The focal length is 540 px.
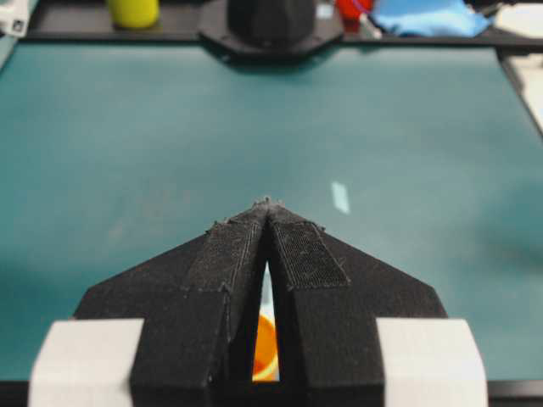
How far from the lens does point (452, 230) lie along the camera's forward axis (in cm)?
51.4

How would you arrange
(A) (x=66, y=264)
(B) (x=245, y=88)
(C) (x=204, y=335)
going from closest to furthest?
(C) (x=204, y=335), (A) (x=66, y=264), (B) (x=245, y=88)

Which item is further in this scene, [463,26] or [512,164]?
[463,26]

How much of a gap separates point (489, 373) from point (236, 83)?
1.563 ft

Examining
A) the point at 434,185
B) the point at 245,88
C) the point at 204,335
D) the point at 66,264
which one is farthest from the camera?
the point at 245,88

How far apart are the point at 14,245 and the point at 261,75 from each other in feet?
1.313

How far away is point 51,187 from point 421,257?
369mm

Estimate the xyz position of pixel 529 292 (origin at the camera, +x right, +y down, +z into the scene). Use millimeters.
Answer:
(229, 79, 460)

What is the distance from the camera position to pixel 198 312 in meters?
0.068

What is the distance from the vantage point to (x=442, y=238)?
19.87 inches

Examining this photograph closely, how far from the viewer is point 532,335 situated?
42.6 centimetres

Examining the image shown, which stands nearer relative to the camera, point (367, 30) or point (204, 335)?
point (204, 335)

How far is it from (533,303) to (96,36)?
0.672 meters

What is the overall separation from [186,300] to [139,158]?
53.5 cm

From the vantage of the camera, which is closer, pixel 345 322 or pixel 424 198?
pixel 345 322

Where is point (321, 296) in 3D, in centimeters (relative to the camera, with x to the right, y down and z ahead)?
(0.8, 1.3, 7.1)

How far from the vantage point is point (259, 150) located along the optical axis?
0.602 m

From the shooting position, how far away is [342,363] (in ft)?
0.195

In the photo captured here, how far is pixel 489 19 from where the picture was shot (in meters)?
0.915

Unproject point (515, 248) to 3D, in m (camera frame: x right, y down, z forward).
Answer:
(0.237, 0.045, 0.502)

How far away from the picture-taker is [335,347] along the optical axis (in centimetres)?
6.2

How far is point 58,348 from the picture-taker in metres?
0.062

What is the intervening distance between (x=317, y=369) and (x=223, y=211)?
0.468 meters
